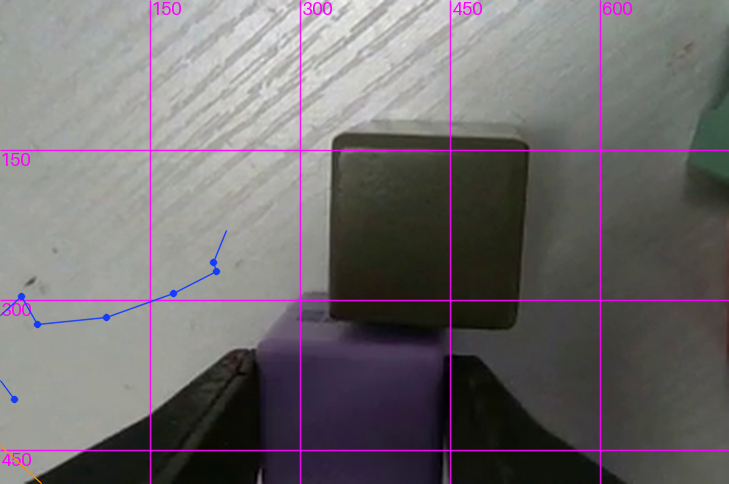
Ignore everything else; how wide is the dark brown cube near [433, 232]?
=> 3 centimetres
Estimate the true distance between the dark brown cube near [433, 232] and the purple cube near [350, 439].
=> 4 centimetres
